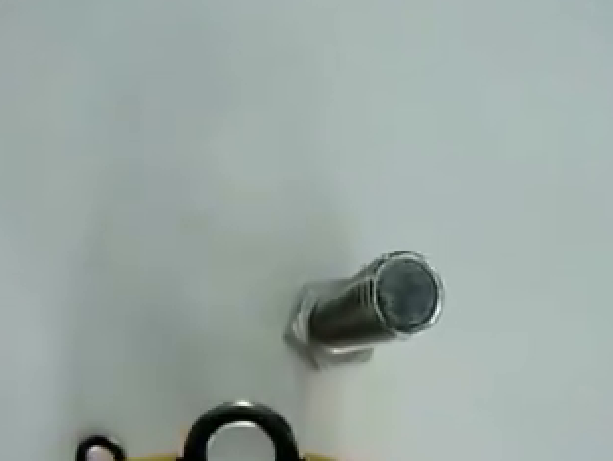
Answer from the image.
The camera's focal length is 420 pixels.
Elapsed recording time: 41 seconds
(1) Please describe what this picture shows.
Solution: The picture shows a metallic bolt standing on its head against a plain pale background, with black ring-shaped parts and a bit of yellow visible at the bottom edge.
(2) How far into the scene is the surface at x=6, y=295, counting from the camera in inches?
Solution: 4.9 inches
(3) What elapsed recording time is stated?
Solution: The stated elapsed recording time is 41 seconds.
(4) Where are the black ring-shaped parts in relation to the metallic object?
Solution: The black ring-shaped parts are below the metallic object in the image.
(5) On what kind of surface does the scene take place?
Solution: A plain, pale grey surface.
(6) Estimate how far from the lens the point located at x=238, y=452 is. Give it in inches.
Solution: 5.0 inches
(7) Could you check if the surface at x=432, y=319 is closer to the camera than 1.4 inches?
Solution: no
